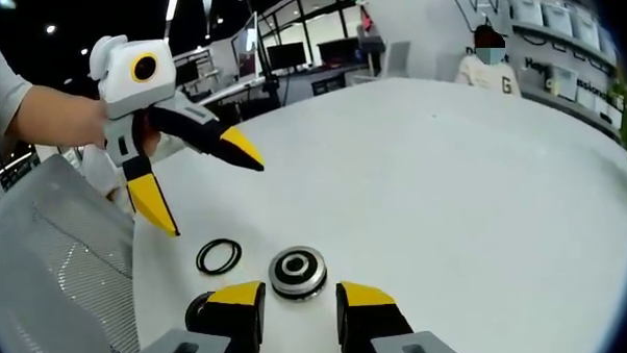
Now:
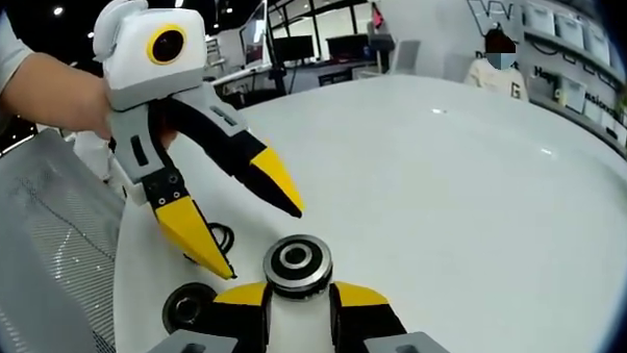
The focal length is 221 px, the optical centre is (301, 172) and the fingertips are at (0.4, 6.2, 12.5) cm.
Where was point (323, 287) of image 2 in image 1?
[318, 290]
